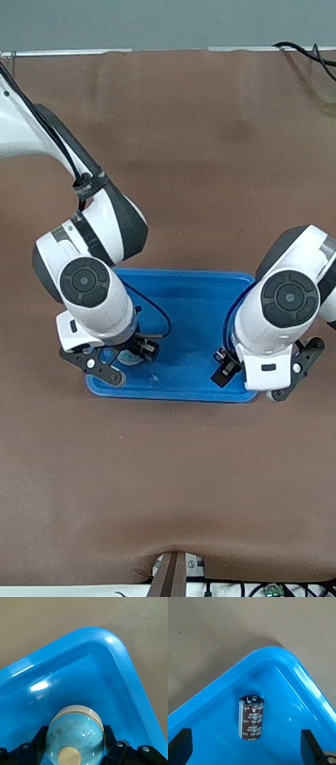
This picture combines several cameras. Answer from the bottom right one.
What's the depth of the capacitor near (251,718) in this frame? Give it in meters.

around 0.208 meters

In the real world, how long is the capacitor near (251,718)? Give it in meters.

around 0.052 meters

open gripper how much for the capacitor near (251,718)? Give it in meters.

around 0.028 meters

